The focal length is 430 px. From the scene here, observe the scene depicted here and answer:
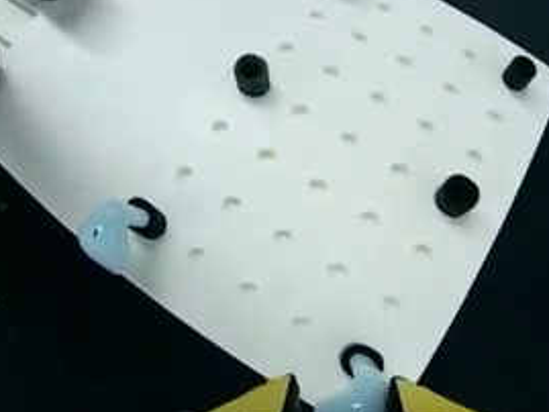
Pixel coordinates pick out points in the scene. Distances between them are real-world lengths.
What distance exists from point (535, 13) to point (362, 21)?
92 millimetres

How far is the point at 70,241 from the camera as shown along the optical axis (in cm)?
15.0

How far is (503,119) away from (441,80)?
0.090 ft

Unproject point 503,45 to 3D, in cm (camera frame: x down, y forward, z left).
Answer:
(-6.8, 15.1, -9.2)

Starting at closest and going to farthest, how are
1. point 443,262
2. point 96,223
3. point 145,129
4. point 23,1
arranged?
point 96,223 → point 443,262 → point 145,129 → point 23,1

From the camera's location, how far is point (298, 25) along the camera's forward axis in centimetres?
15.8

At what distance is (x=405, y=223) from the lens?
0.135 metres

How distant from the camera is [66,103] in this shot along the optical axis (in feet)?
0.518

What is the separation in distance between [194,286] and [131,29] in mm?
110

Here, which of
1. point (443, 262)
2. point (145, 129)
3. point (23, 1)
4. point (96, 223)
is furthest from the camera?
point (23, 1)

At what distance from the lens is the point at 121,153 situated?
5.88 inches

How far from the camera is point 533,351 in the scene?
12.6 centimetres

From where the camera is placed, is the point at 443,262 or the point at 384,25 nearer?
the point at 443,262

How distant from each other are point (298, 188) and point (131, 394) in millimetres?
92

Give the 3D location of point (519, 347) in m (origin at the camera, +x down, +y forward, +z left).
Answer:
(0.050, 0.127, -0.084)

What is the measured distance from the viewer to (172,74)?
156mm

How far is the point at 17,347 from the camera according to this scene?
141 millimetres

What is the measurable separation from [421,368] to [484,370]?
2.6cm

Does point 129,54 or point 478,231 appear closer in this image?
point 478,231

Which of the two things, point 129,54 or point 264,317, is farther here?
point 129,54

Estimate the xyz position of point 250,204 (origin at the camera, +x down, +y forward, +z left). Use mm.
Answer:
(0, 140, 8)

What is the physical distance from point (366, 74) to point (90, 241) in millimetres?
109

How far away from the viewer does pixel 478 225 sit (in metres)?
0.133
